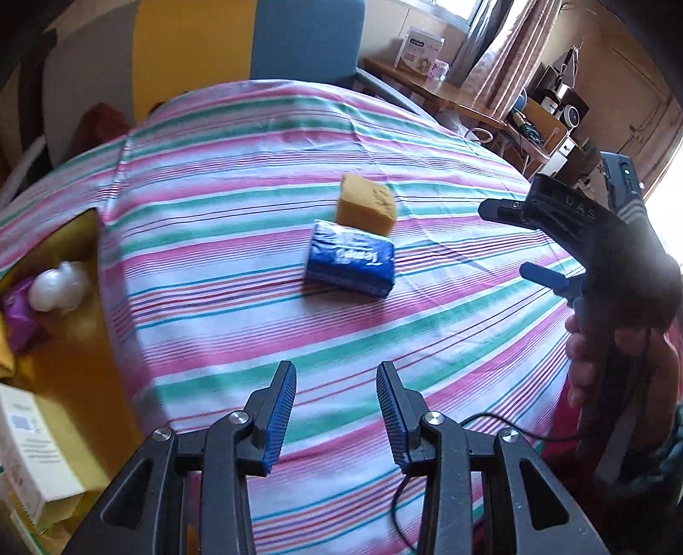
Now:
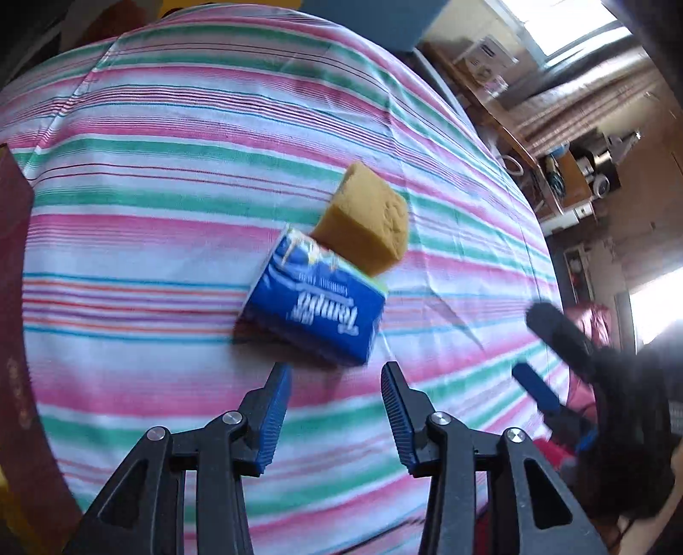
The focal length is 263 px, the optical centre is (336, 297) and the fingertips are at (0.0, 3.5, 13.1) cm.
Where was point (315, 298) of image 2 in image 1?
[348, 250]
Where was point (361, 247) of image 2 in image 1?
[367, 221]
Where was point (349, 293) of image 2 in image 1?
[369, 244]
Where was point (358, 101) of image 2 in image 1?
[330, 133]
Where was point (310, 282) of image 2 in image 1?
[342, 244]
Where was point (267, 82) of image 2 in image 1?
[262, 141]
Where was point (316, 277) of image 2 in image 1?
[345, 240]
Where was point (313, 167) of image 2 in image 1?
[319, 187]
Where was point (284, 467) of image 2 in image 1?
[344, 383]
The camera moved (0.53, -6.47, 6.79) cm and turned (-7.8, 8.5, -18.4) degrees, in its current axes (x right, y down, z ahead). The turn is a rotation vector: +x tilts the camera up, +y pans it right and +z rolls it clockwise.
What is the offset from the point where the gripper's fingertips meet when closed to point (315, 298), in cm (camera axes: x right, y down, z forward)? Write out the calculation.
Same point in image 1: (348, 250)
Lens distortion: small
Corrected for the turn = (348, 250) rotated by (7.8, -8.5, 18.4) degrees = (330, 213)
Disparity in y = 213 - 298 = -85 px
Pixels from centre = 213 - 297 = -84 px
Depth = (focal length * move down - pixels from centre * move ahead) / disparity = (263 * (-6.47) - (-84) * 6.79) / (-85) = (-1701.61 - (-570.36)) / (-85) = -1131.25 / (-85) = 13.3 cm
Right of the camera = (x - centre x) * depth / focal length = (315 - 336) * 13.3 / 263 = -1.1 cm
Down from the camera = (y - centre y) * depth / focal length = (298 - 297) * 13.3 / 263 = 0.1 cm
From the fingertips = (right, down, depth) - fingertips = (-1.1, 0.1, 13.3) - (0.0, 3.5, 13.1) = (-1.1, -3.4, 0.2) cm
Would the fingertips close on that exact spot? no
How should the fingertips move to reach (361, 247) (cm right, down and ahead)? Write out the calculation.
Same point in image 1: (367, 221)
Lens distortion: small
Corrected for the turn = (367, 221) rotated by (7.8, -8.5, 18.4) degrees = (358, 190)
Disparity in y = 190 - 247 = -57 px
Pixels from centre = 190 - 297 = -107 px
Depth = (focal length * move down - pixels from centre * move ahead) / disparity = (263 * (-6.47) - (-107) * 6.79) / (-57) = (-1701.61 - (-726.53)) / (-57) = -975.08 / (-57) = 17.1 cm
Right of the camera = (x - centre x) * depth / focal length = (361 - 336) * 17.1 / 263 = 1.6 cm
Down from the camera = (y - centre y) * depth / focal length = (247 - 297) * 17.1 / 263 = -3.3 cm
From the fingertips = (right, down, depth) - fingertips = (1.6, -3.3, 17.1) - (0.0, 3.5, 13.1) = (1.6, -6.8, 4.0) cm
Would the fingertips close on that exact spot? no
